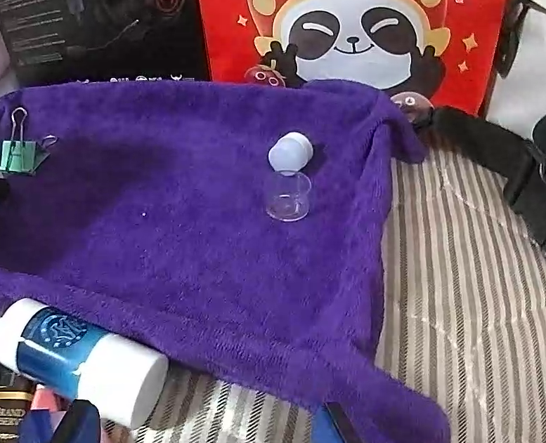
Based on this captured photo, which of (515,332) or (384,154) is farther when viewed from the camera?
(384,154)

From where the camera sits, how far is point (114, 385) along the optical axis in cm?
15.1

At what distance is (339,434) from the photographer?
0.090 m

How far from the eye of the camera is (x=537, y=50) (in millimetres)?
260

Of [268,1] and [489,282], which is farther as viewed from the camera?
[268,1]

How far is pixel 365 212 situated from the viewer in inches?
8.69

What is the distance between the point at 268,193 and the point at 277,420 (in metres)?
0.143

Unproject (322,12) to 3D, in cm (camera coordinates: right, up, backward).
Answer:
(4.0, 15.4, -29.0)

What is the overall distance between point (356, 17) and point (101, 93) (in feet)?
0.701

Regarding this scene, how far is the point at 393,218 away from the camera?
0.265 metres

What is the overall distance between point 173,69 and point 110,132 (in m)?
0.083

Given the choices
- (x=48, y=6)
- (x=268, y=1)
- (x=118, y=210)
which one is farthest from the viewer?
(x=48, y=6)

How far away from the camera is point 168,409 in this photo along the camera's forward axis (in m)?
0.176

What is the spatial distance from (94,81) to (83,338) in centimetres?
30.0

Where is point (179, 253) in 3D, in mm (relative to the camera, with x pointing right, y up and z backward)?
(-52, -18, -237)

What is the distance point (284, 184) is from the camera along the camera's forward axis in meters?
0.278

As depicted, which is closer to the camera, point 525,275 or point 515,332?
point 515,332

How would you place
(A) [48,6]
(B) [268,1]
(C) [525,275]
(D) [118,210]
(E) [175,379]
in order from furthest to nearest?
1. (A) [48,6]
2. (B) [268,1]
3. (D) [118,210]
4. (C) [525,275]
5. (E) [175,379]

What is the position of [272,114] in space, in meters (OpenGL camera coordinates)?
(0.001, 0.078, -0.311)

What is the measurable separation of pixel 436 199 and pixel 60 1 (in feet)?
1.146

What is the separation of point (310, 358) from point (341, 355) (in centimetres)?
1.2

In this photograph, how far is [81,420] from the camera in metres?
0.088

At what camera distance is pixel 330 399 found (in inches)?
6.06
